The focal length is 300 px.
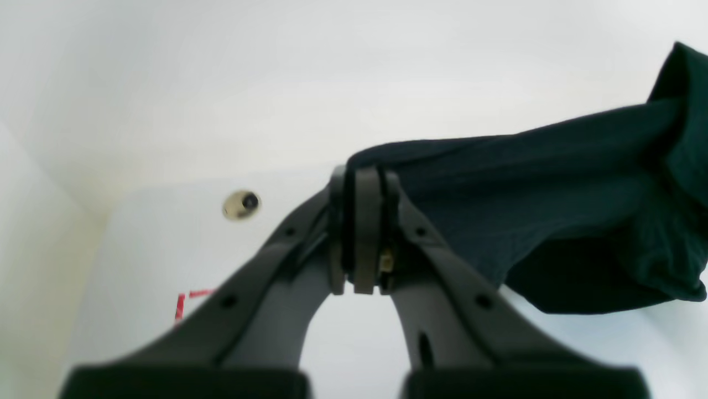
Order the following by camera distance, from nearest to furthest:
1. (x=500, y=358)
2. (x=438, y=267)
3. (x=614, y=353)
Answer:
1. (x=500, y=358)
2. (x=438, y=267)
3. (x=614, y=353)

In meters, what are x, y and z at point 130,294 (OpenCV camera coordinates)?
(-0.333, 0.133, 0.432)

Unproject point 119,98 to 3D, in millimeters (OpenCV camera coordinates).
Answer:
(-380, -164, 470)

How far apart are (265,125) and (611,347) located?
598mm

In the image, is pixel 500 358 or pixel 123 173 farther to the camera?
pixel 123 173

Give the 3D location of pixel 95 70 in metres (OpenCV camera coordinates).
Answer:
(-0.391, -0.195, 0.438)

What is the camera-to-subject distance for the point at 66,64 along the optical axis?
42.6cm

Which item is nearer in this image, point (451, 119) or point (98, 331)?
point (98, 331)

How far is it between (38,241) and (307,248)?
666 mm

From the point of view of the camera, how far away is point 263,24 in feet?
1.40

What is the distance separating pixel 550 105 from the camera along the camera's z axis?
1.899 ft

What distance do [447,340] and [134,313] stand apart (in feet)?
1.64

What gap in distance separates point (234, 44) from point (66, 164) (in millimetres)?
384

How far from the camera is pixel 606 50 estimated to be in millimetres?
510

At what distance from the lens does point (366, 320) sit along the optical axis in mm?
409

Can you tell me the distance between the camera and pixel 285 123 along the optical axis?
537mm

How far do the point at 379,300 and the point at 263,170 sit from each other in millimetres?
326

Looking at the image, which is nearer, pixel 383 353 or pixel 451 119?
pixel 383 353

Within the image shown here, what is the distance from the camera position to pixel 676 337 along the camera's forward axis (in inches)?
14.34

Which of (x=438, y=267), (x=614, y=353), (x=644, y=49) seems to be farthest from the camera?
(x=644, y=49)

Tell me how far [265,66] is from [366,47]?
16.1cm

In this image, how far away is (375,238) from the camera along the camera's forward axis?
96 mm

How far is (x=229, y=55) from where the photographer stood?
0.45 m
